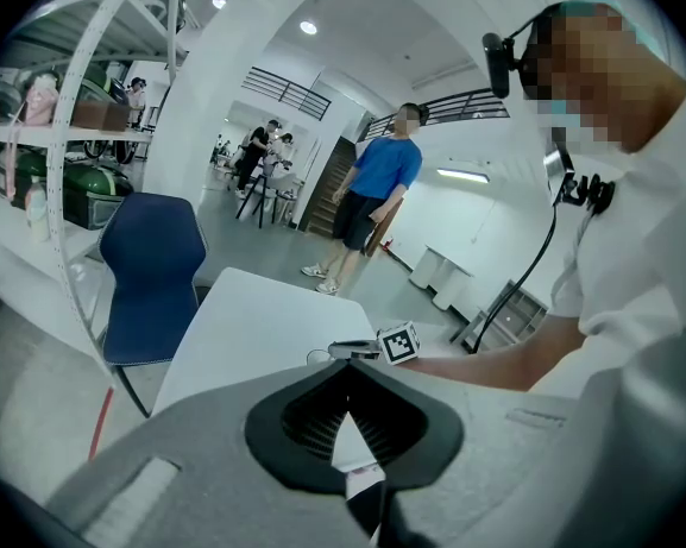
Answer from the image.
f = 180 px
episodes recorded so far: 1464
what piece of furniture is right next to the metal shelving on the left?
a dark blue chair is next to the shelving.
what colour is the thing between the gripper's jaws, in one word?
white
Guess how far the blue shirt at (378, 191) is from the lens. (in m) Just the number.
1.21
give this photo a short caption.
people in a bright white workshop room
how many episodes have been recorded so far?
1464 episodes
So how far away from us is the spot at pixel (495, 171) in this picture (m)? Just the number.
2.32
